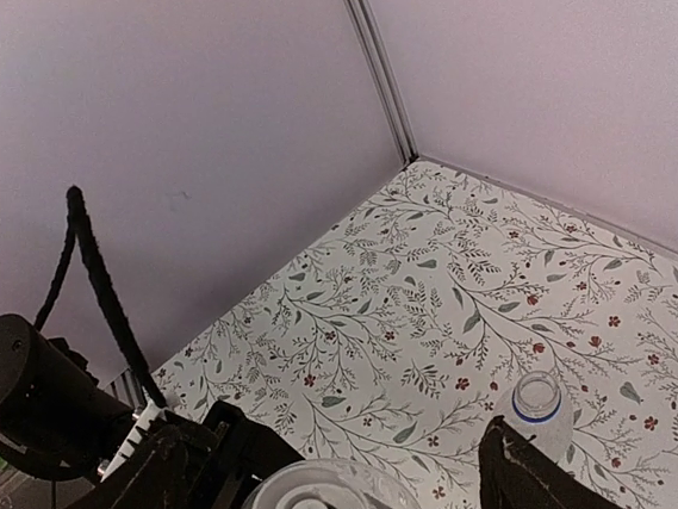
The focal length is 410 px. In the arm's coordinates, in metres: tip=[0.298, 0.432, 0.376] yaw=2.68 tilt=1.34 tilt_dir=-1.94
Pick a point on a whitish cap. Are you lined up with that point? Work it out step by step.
Whitish cap: pixel (313, 506)
Where the gripper would land if it went straight down: (340, 453)
Offset right in the image ≈ -0.006 m
Offset up in the image ≈ -0.014 m
Image right, in the arm's axes = (cos(yaw), sin(yaw)) = (cos(2.68), sin(2.68)) = (-0.895, 0.445)
Image up, in the arm's axes = (-sin(yaw), cos(yaw)) = (-0.445, -0.895)
Move = offset right × image right + offset up × image up = -0.006 × (-0.895, 0.445) + (-0.014) × (-0.445, -0.895) = (0.012, 0.010) m
New position = tip + move = (0.298, 0.432) + (0.012, 0.010) = (0.310, 0.442) m
Distance to move = √(0.012² + 0.010²) = 0.016 m
Lined up (within 0.02 m)? 0.016 < 0.02, so yes
